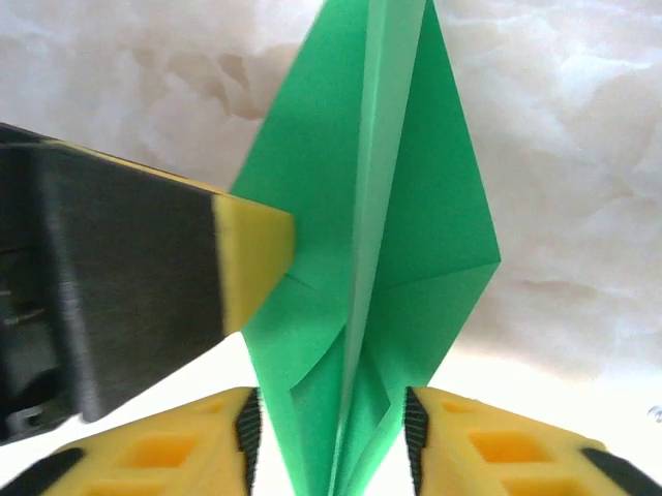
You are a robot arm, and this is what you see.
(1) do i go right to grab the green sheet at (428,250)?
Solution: Yes
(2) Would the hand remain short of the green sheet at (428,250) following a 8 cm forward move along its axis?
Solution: No
